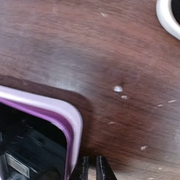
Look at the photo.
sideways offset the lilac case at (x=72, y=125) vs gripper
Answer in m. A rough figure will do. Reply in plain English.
The left/right displacement of the lilac case at (x=72, y=125) relative to the tool tip is 0.01 m left.

